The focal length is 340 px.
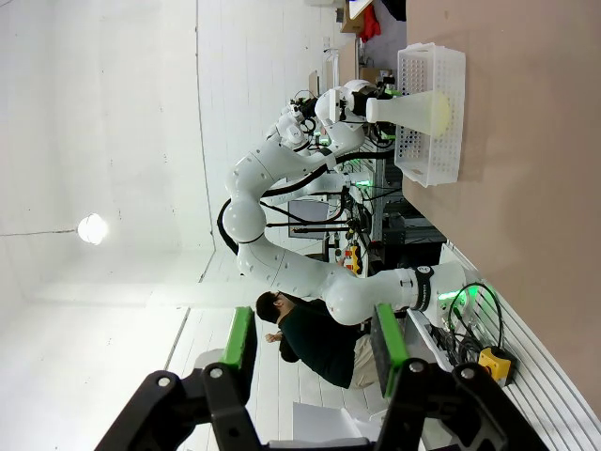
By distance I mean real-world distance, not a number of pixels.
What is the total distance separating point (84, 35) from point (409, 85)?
4.83m

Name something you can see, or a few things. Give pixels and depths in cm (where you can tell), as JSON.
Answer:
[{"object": "basket", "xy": [427, 160]}, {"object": "flask", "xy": [413, 110], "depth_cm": 68.4}]

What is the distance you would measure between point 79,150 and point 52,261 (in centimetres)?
166.8

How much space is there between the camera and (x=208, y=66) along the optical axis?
3914mm

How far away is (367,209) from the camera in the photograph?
2.15m

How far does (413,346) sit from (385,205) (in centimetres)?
108.5

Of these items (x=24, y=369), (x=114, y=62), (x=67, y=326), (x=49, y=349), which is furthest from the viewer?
(x=114, y=62)

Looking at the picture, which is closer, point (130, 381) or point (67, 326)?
point (130, 381)

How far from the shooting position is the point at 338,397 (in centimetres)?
225.9

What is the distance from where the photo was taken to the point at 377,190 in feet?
6.30

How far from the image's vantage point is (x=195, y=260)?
14.580 ft

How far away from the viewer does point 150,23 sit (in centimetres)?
356.6

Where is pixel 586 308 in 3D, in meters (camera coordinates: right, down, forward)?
(0.345, 0.096, 0.301)

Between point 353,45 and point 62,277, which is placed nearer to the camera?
point 353,45

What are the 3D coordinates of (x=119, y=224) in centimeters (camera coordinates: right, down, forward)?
(-267.5, -8.0, 447.6)

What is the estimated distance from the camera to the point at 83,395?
226.7 centimetres

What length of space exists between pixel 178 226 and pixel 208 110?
1677mm

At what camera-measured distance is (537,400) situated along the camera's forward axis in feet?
1.69
